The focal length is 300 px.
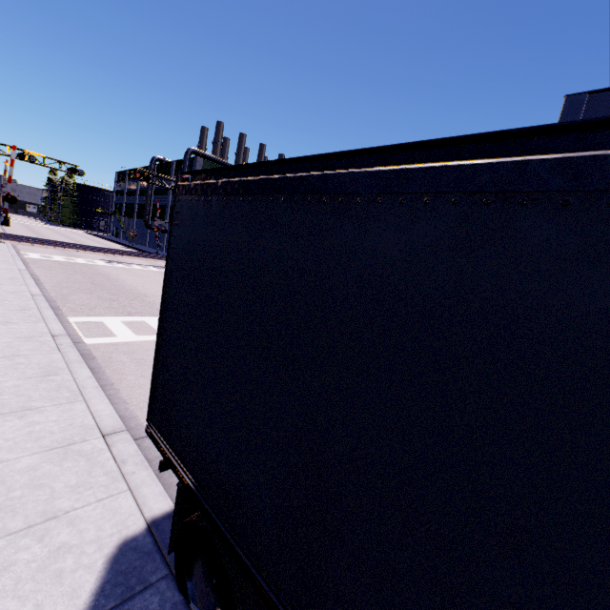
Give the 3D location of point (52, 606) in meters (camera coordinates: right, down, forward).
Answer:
(-2.09, 2.50, 2.53)

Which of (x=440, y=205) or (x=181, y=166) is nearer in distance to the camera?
(x=440, y=205)

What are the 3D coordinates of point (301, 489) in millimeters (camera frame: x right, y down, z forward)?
(-20, 1102, 1822)

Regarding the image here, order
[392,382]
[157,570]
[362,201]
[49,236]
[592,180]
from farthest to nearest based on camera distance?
[49,236], [157,570], [362,201], [392,382], [592,180]

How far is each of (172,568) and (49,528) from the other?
4.52ft

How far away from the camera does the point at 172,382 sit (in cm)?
304

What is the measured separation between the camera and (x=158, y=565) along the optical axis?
9.83ft

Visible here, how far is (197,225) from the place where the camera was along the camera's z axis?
9.10ft

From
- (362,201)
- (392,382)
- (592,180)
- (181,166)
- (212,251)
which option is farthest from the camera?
(181,166)

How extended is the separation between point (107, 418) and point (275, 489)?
4.40 m

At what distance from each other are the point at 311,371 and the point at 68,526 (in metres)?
3.48

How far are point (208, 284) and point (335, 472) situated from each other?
176 centimetres

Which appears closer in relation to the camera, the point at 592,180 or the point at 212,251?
the point at 592,180

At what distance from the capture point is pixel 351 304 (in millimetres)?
1611

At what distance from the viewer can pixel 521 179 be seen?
3.62 feet

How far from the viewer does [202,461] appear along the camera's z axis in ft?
8.59

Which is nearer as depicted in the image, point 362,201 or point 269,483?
point 362,201

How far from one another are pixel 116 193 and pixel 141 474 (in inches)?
3314

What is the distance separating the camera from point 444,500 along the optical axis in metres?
1.27

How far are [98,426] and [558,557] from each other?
571 centimetres

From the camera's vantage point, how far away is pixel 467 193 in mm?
1237

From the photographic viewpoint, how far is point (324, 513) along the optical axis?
1.70 metres

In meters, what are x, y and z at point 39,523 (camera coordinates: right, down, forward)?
(-2.76, 2.28, 3.18)
